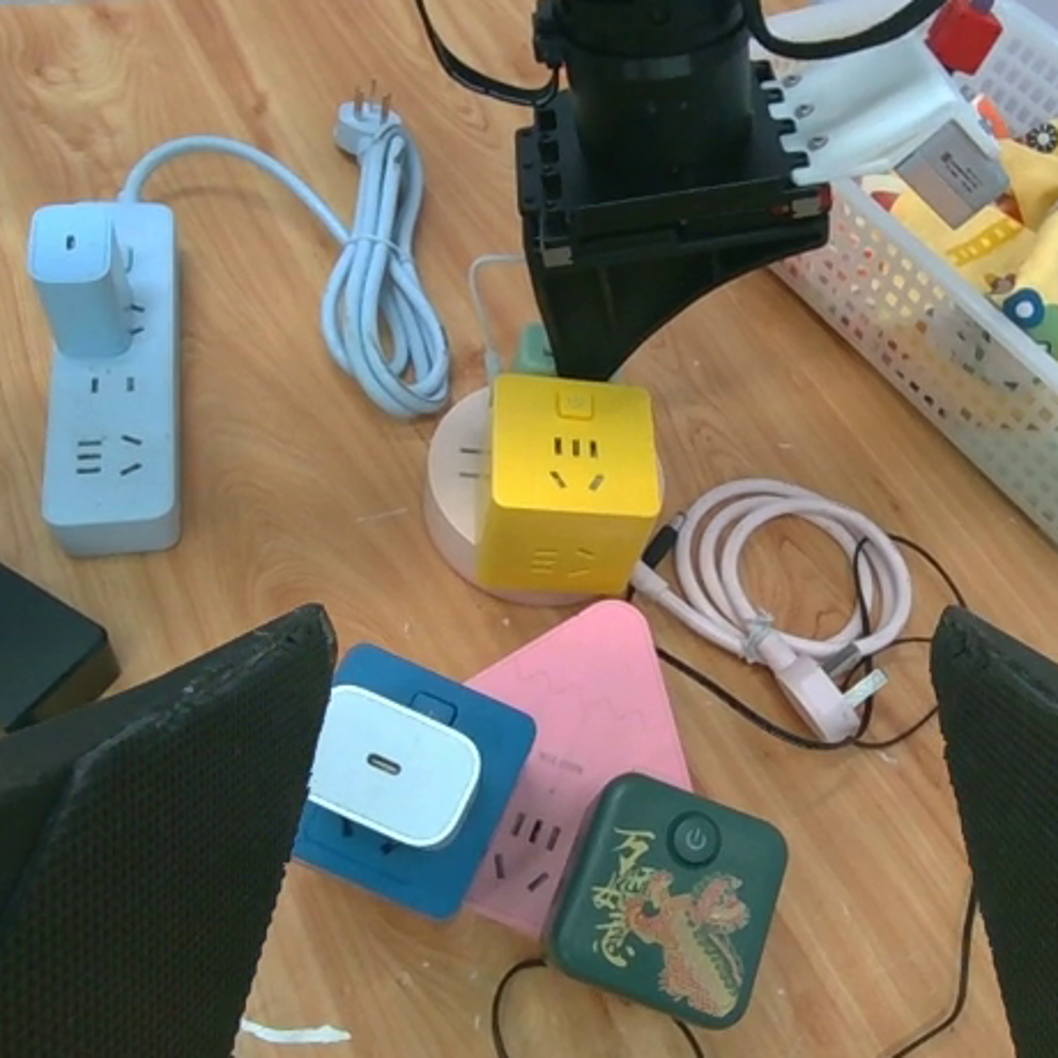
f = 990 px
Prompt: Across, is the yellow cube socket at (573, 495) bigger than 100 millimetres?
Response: Nope

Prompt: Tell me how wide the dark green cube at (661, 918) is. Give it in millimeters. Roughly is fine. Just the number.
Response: 57

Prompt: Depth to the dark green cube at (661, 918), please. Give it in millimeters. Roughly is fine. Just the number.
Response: 266

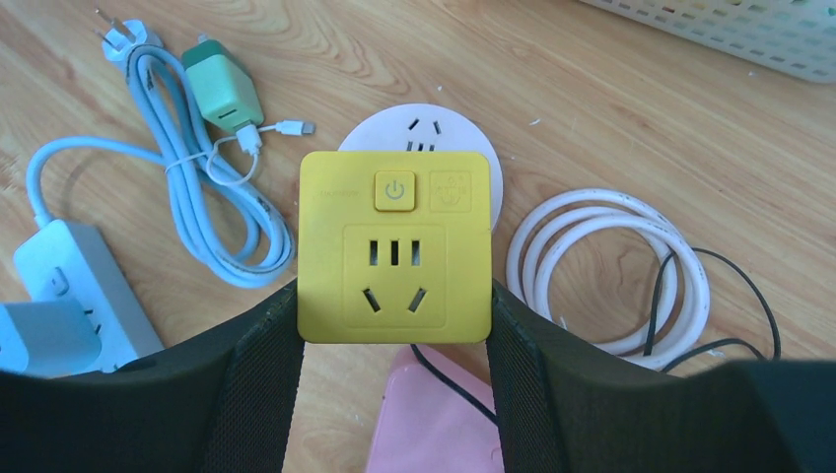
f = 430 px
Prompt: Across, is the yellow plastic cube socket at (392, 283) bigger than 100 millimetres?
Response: Nope

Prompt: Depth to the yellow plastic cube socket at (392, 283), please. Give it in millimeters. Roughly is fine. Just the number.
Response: 126

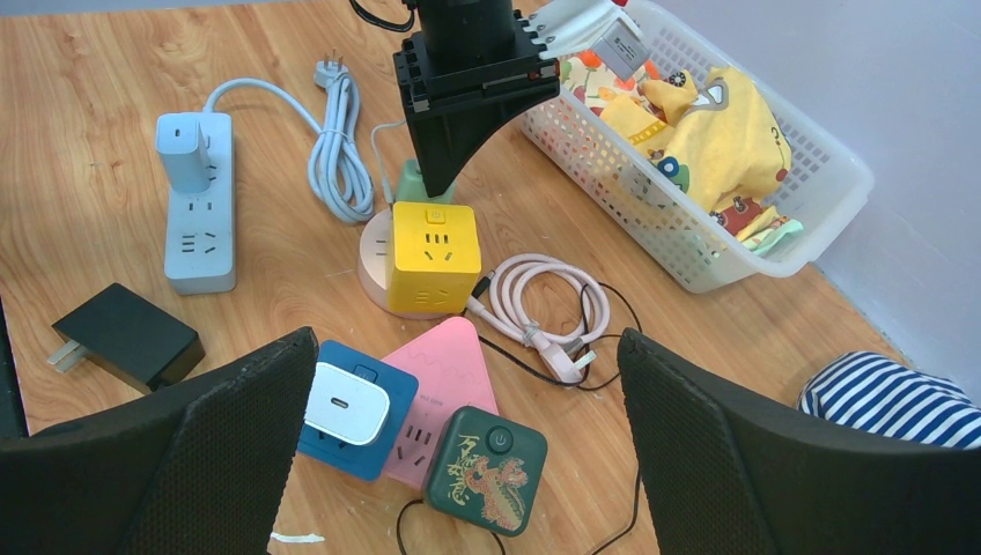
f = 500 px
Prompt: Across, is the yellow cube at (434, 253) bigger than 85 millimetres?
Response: Nope

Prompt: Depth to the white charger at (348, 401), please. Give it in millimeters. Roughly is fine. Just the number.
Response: 225

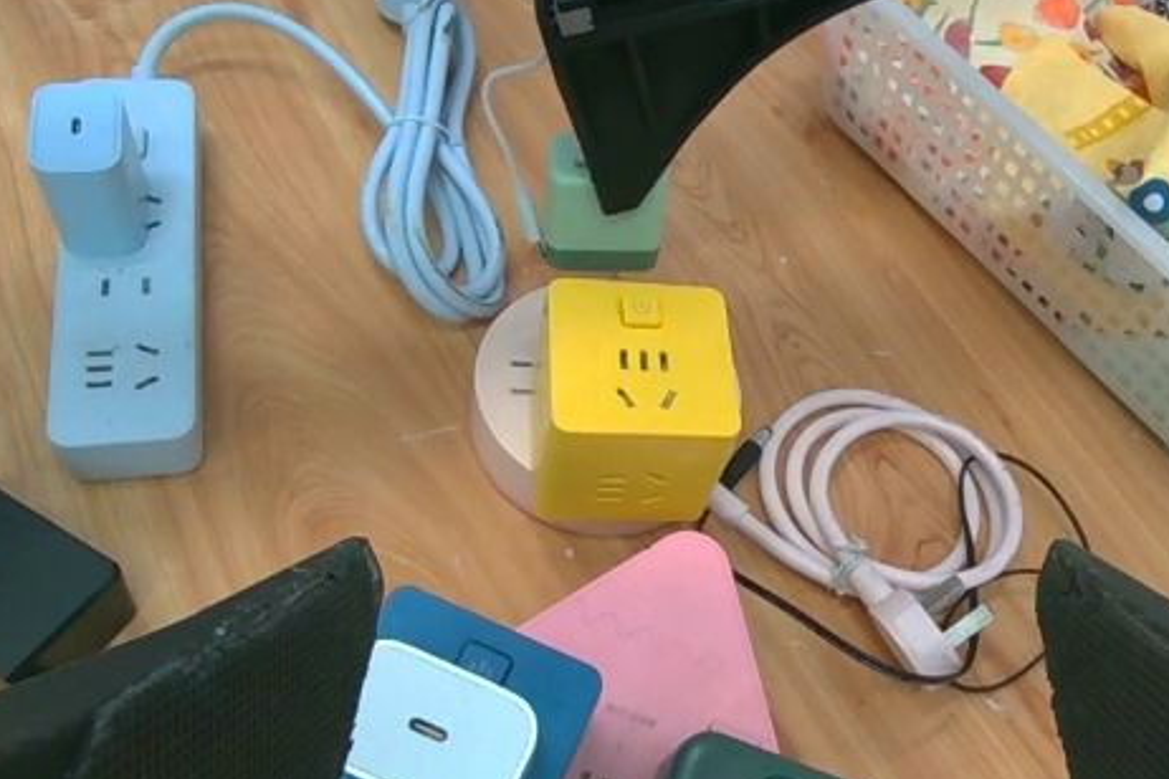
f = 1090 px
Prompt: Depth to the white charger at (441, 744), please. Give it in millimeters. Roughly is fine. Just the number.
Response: 223

